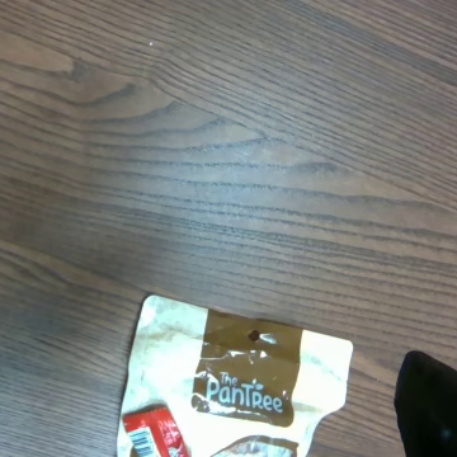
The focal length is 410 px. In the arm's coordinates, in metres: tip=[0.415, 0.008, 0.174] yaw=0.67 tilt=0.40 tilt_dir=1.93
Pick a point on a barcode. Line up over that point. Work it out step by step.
Barcode: at (141, 438)
Where the gripper would land: (137, 260)
Offset right in the picture ≈ 0.002 m
Offset up in the picture ≈ -0.113 m
Picture right, in the arm's axes = (cos(yaw), sin(yaw)) = (cos(0.67), sin(0.67)) = (0.784, 0.621)
Picture up, in the arm's axes = (-sin(yaw), cos(yaw)) = (-0.621, 0.784)
Move = offset right × picture right + offset up × picture up = 0.002 × (0.784, 0.621) + (-0.113) × (-0.621, 0.784) = (0.072, -0.087) m
Goal = tip + move = (0.415, 0.008) + (0.072, -0.087) = (0.487, -0.079) m
Distance to move = √(0.072² + (-0.087)²) = 0.113 m
Lined up before the move (within 0.02 m)? 0.113 ≥ 0.02, so no
